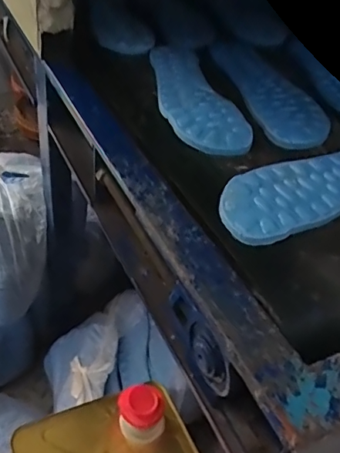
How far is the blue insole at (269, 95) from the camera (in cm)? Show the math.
Opposite edges: (214, 43), (317, 146)
Real span ≈ 18.9 cm
Span in pixels = √((317 - 214)² + (146 - 43)²) = 146 px
Focal length ≈ 490 px
Distance from the camera = focal length · real span / span in pixels = 490 · 18.9 / 146 = 63.4 cm
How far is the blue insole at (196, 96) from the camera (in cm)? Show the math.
Opposite edges: (154, 47), (240, 155)
Real span ≈ 17.0 cm
Span in pixels = √((240 - 154)² + (155 - 47)²) = 138 px
Distance from the camera = focal length · real span / span in pixels = 490 · 17.0 / 138 = 60.4 cm
